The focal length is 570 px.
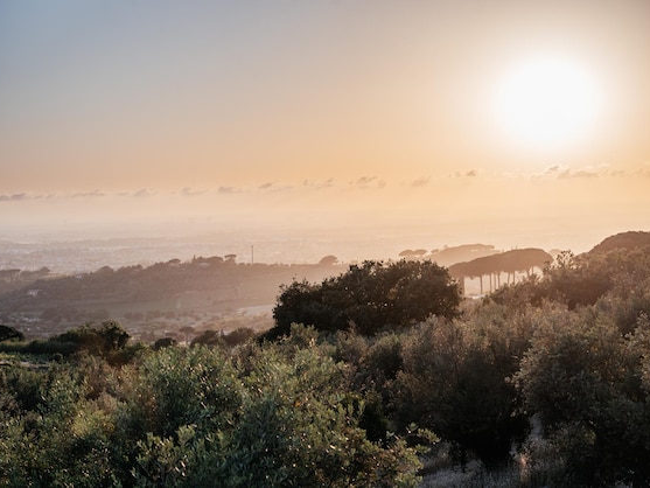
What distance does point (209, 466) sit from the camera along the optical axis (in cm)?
554

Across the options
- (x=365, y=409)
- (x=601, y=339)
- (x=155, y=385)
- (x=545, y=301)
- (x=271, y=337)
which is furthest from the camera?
(x=271, y=337)

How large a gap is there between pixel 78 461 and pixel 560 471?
7.51 m

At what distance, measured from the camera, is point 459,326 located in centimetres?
1365

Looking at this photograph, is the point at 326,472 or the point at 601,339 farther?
the point at 601,339

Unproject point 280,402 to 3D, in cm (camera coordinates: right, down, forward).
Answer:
(-48, 173, 622)

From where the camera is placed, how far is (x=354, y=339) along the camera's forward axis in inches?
742

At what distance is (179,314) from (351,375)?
217ft

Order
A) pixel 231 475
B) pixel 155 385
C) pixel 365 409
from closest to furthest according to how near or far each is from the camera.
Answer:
pixel 231 475
pixel 155 385
pixel 365 409

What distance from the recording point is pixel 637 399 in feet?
29.0

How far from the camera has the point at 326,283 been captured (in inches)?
1349

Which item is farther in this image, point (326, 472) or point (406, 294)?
point (406, 294)

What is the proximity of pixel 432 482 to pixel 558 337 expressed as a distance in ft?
14.4

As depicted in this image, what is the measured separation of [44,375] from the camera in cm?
1999

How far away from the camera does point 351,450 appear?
664 cm

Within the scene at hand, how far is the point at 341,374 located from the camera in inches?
522

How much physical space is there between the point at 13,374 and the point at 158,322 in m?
50.3

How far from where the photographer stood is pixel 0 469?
6.98m

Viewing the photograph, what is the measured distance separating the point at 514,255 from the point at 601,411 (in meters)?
56.3

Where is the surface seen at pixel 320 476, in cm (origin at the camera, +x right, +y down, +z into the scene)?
(-5, 254, 622)

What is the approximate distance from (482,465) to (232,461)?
801cm

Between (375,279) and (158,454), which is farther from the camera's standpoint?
(375,279)

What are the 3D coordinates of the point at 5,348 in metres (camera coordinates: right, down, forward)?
(-17.00, 5.56, 30.68)
